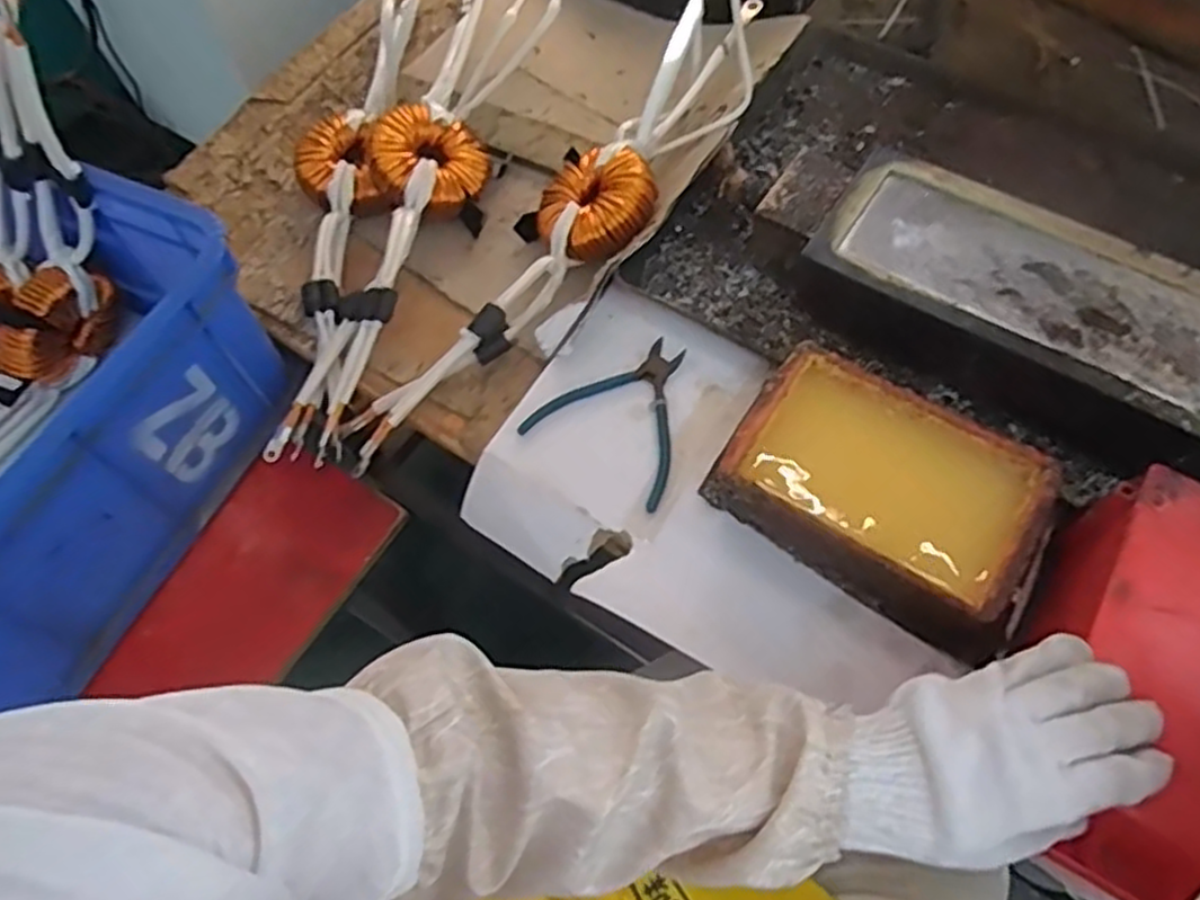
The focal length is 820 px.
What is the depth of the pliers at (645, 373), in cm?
65.6
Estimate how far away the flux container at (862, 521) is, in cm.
57.8
